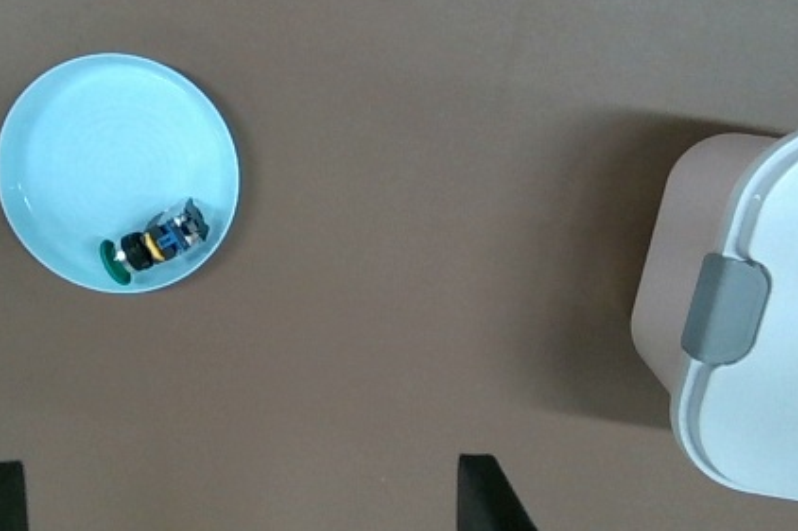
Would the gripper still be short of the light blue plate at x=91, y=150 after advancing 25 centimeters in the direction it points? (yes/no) yes
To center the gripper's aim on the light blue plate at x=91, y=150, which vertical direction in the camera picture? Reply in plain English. Head up to aim at the light blue plate at x=91, y=150.
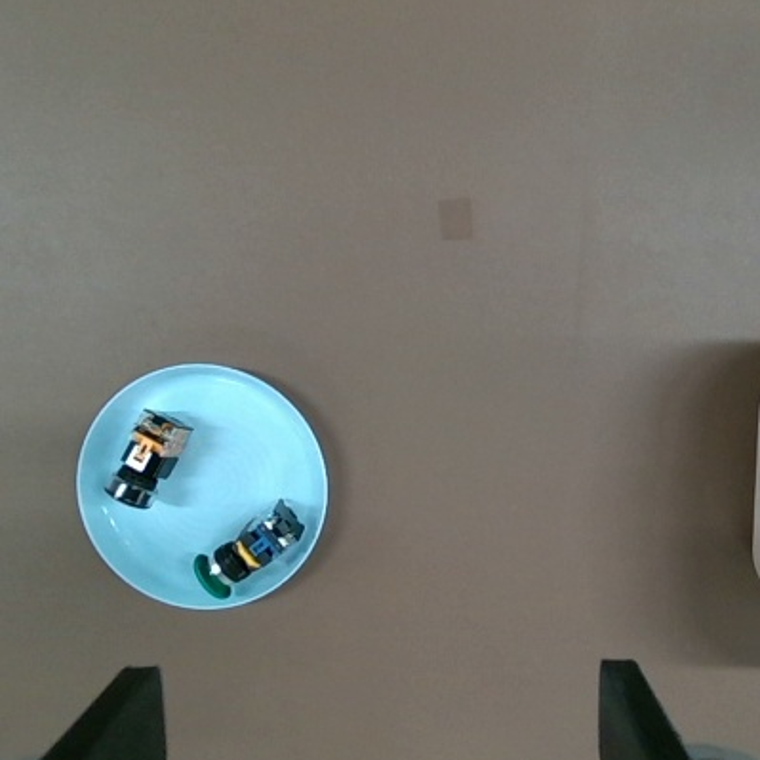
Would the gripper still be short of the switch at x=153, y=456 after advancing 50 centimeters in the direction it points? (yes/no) no
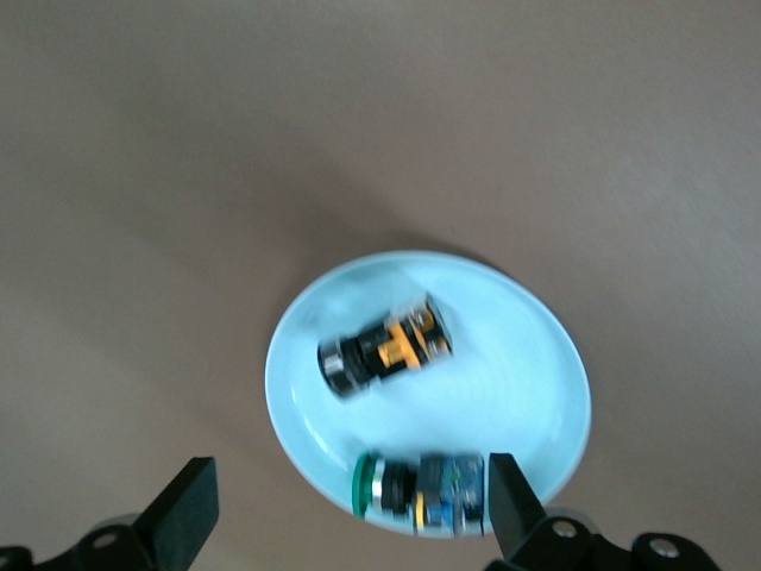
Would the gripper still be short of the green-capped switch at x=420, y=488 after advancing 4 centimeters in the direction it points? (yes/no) yes
